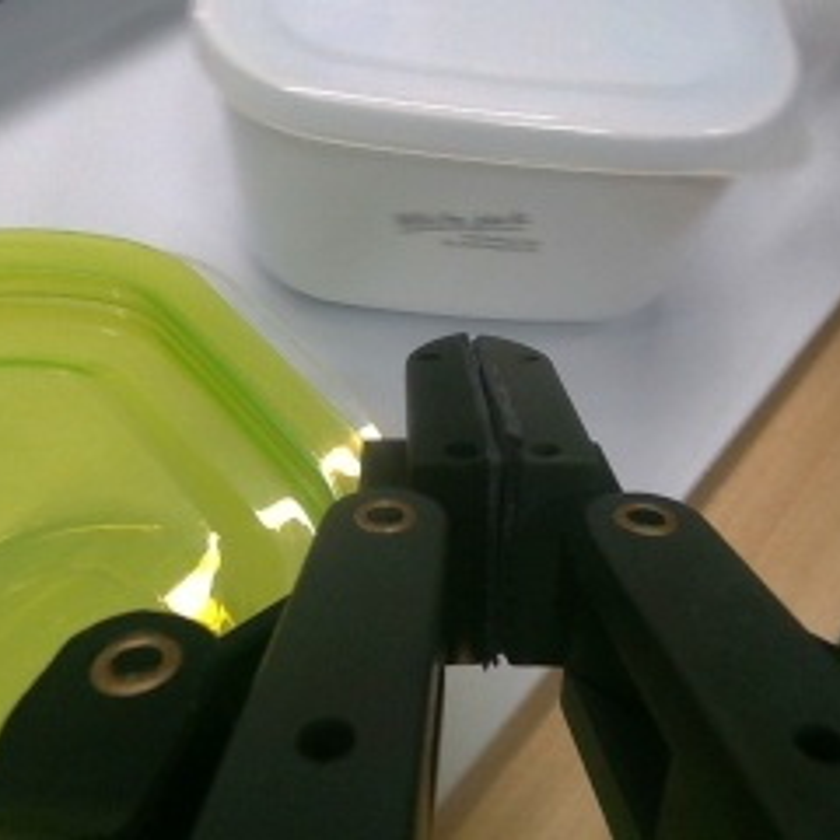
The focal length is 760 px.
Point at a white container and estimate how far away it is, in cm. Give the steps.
Position in the image: (488, 148)
Opposite edges: (239, 159), (782, 159)
Apparent size = 782 - 239 = 543 px
True size ≈ 9.8 cm
Depth = focal length · true size / apparent size = 760 · 9.8 / 543 = 13.7 cm
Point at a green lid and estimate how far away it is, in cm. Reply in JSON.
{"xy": [8, 449], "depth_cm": 15.1}
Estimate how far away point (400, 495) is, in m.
0.082
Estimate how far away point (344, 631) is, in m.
0.062
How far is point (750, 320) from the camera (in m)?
0.196
